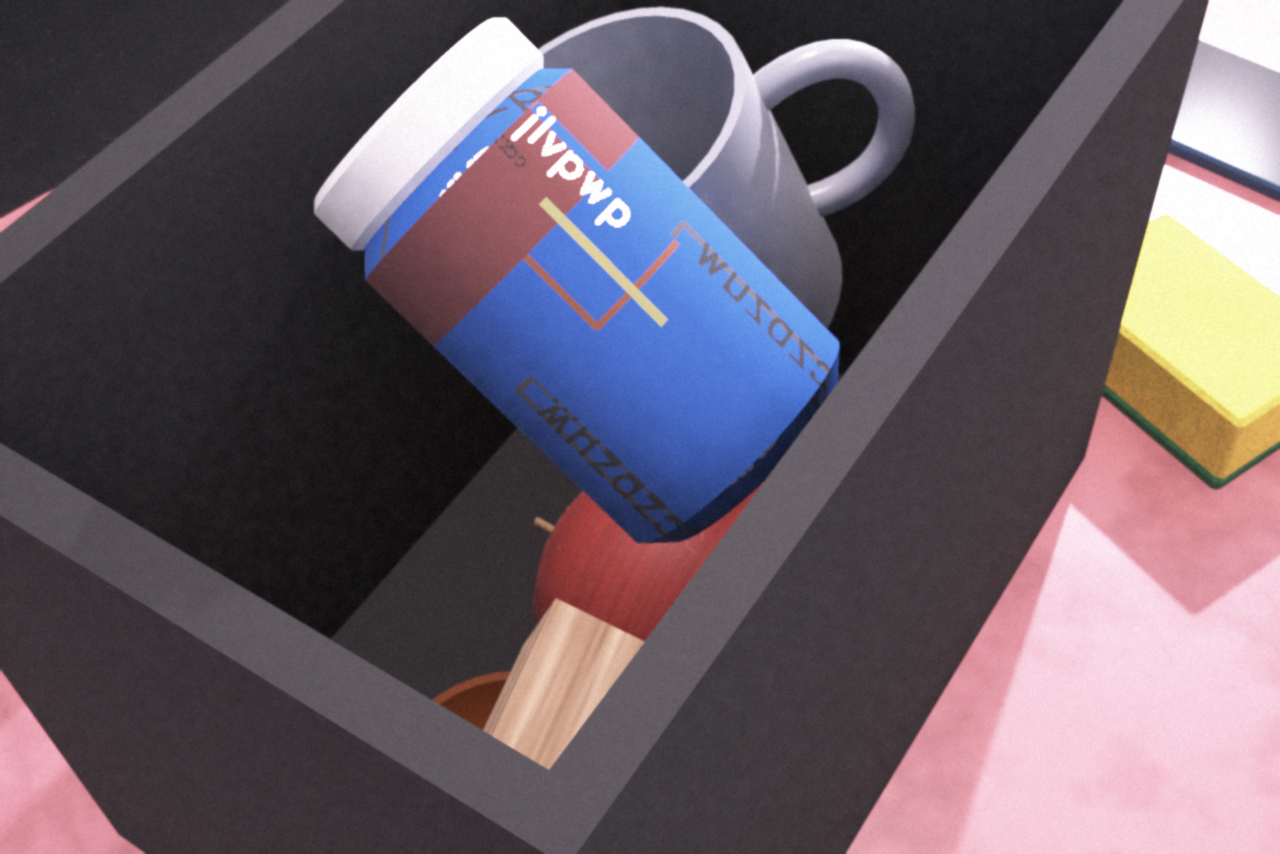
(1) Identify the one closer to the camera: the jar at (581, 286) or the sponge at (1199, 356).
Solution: The jar.
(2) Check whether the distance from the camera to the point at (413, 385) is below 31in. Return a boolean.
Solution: True
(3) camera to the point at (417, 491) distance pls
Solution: 21.9in.
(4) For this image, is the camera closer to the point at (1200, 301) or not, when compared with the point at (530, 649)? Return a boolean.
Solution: False
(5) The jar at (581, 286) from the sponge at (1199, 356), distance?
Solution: 12.3in.
